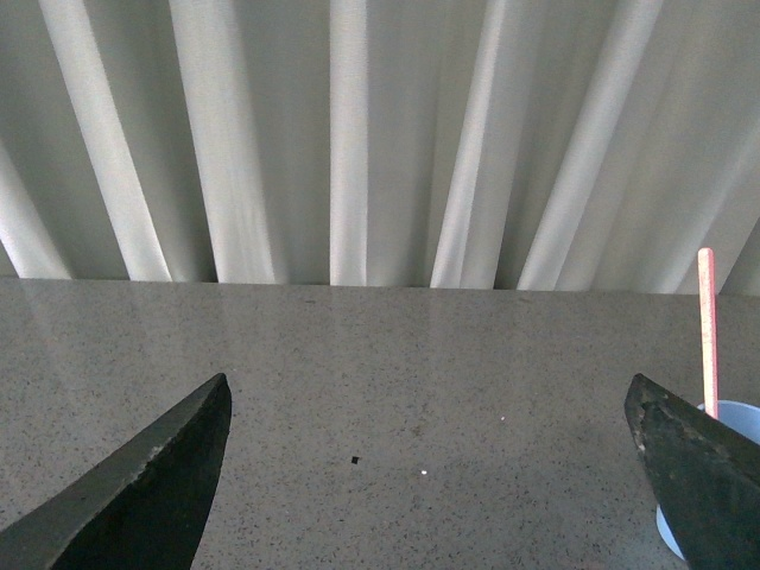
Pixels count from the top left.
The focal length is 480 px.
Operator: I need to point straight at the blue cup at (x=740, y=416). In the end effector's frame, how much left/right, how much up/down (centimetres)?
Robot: Right by 24.0 cm and down by 16.6 cm.
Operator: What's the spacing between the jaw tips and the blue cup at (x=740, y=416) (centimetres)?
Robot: 33.2 cm.
